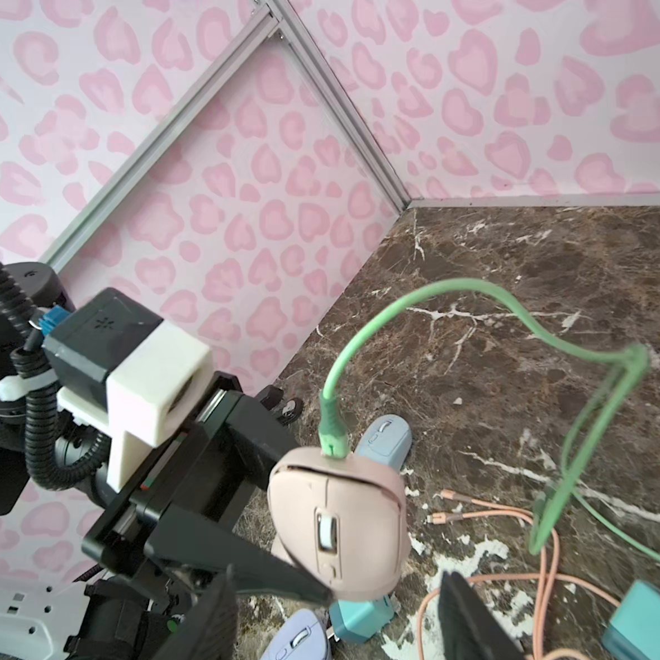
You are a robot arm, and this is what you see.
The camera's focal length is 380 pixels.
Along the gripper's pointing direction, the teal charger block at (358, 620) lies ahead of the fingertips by 13.0 cm.
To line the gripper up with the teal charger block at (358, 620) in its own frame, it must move 27.0 cm down.
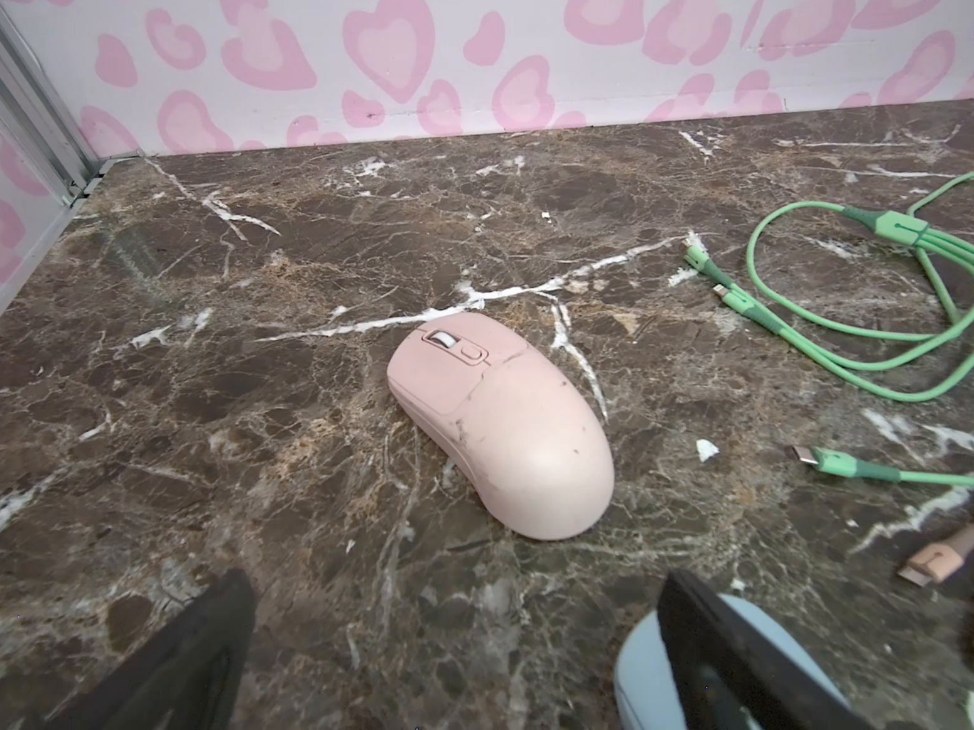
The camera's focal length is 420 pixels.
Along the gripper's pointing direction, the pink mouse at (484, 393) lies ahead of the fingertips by 7.8 cm.
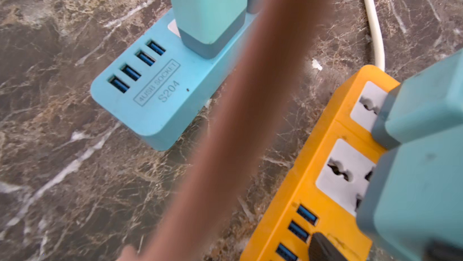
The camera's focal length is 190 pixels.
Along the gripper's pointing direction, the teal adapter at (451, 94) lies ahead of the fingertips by 1.7 cm.
